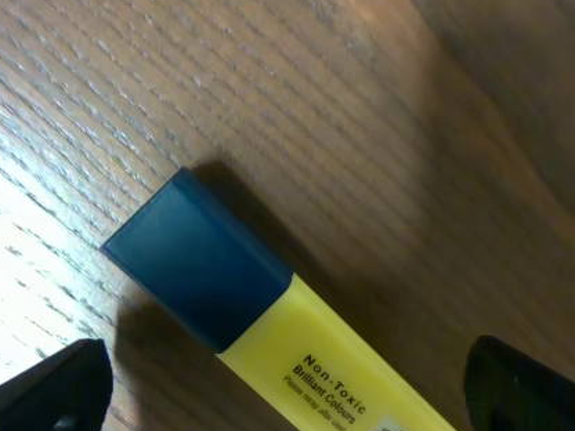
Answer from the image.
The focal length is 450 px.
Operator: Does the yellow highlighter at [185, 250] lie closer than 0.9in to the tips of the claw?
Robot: Nope
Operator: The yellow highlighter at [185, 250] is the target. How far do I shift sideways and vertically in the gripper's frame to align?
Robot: Left 0.8in, up 1.0in
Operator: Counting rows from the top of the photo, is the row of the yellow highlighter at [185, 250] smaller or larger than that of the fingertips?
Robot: Smaller
